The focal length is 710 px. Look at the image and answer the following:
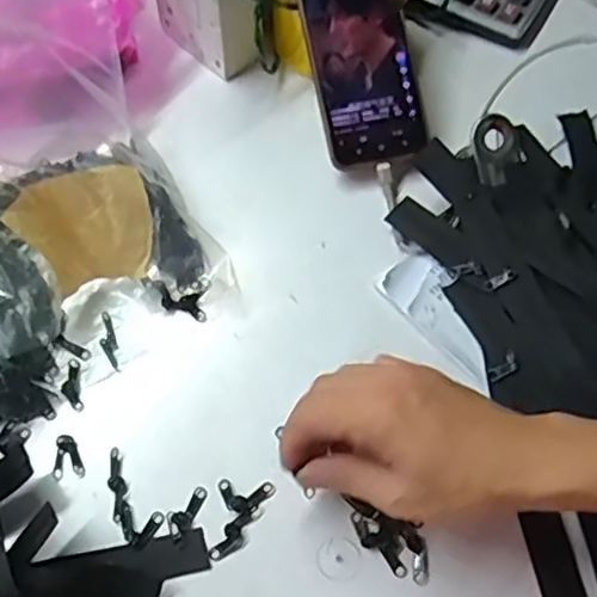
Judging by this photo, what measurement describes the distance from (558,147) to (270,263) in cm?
23.6

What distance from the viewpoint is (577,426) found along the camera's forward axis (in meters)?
0.35

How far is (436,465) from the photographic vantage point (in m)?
0.34

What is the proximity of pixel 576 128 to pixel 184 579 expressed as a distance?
0.43 m

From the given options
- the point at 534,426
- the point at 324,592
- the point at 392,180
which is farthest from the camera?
the point at 392,180

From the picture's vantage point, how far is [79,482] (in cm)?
42.7

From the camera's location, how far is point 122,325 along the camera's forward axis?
0.49 meters

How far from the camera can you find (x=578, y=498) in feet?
1.06

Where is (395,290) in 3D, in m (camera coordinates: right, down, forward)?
(0.067, -0.004, 0.490)

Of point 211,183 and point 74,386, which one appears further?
point 211,183

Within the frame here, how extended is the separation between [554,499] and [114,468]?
0.841 ft

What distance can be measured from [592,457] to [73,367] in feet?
1.06

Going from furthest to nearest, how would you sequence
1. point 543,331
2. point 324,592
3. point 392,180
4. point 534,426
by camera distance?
point 392,180 > point 543,331 > point 324,592 > point 534,426

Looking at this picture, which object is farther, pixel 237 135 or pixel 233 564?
pixel 237 135

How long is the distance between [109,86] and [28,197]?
13.7 cm

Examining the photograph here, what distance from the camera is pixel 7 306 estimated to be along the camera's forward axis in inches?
17.12

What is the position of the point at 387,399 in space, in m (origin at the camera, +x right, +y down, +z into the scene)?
(0.045, 0.051, 0.351)

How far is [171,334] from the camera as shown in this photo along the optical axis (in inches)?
19.02

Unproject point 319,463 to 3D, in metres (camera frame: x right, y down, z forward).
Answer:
(0.012, 0.091, 0.382)

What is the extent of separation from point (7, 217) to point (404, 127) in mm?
285

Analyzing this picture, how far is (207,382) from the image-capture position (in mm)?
463

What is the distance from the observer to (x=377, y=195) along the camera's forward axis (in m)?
0.54

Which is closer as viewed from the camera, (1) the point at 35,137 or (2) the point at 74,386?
(2) the point at 74,386
